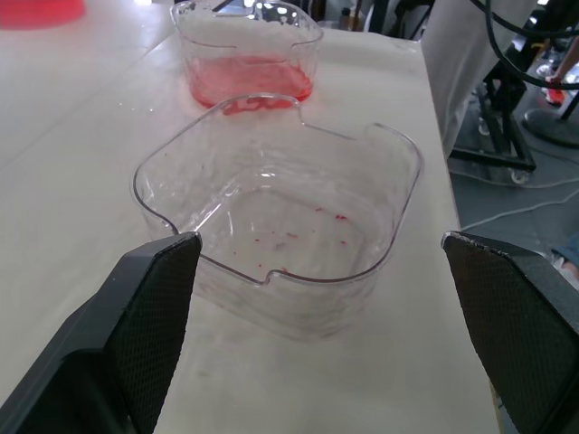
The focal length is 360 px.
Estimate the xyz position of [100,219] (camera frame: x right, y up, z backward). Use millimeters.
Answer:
(-141, -2, -262)

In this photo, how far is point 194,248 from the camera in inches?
3.62

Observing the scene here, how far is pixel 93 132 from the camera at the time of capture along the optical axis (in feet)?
1.12

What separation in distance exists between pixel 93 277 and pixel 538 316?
0.24 m

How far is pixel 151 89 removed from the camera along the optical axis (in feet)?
1.35

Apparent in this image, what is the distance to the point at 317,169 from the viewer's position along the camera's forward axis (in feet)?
1.06

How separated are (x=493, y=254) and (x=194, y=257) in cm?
7.1

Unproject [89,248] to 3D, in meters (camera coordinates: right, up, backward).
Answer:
(-0.139, -0.022, -0.242)

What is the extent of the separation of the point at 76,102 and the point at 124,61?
4.40 inches

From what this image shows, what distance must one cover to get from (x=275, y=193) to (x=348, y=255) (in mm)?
83

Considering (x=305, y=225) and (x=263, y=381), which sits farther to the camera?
(x=305, y=225)

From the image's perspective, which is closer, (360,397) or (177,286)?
(177,286)

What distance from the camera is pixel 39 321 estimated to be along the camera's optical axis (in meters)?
0.20

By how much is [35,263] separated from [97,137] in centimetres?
15.1

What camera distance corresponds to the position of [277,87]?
15.37 inches

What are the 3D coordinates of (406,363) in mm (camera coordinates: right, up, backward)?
(66, -85, -204)

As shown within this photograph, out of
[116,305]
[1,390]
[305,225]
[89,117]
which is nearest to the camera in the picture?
[116,305]

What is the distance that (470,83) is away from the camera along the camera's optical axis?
42.39 inches

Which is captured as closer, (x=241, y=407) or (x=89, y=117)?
(x=241, y=407)

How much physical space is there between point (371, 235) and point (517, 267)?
20.4 centimetres

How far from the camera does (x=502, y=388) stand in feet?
0.25

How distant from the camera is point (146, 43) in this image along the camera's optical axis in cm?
50.5

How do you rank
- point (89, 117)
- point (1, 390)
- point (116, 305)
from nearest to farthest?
point (116, 305), point (1, 390), point (89, 117)
